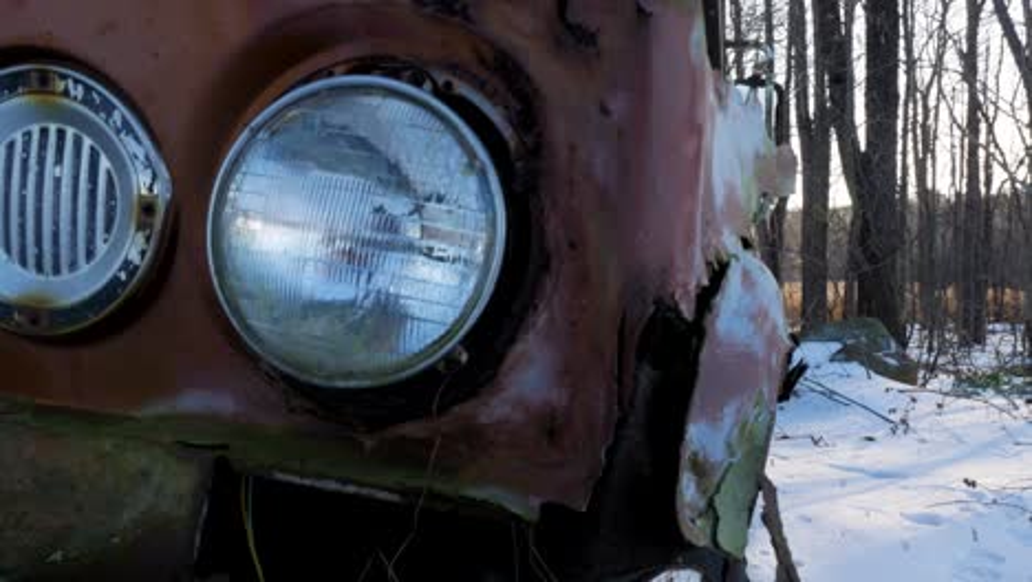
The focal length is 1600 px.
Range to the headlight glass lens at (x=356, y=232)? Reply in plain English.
Approximately 91.0 cm.
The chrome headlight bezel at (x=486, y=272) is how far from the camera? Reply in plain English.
I'd say 92.0 cm.
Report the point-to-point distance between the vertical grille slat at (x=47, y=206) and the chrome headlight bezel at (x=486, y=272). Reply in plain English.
Best guess: 28.2 cm.
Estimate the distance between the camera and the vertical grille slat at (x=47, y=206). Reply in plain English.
Maybe 98.3 cm.
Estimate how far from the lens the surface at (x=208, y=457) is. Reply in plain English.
About 95.7 cm.
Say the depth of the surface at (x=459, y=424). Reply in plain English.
Looks like 94.2 cm.
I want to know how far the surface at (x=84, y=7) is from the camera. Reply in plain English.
102.5 cm or so.
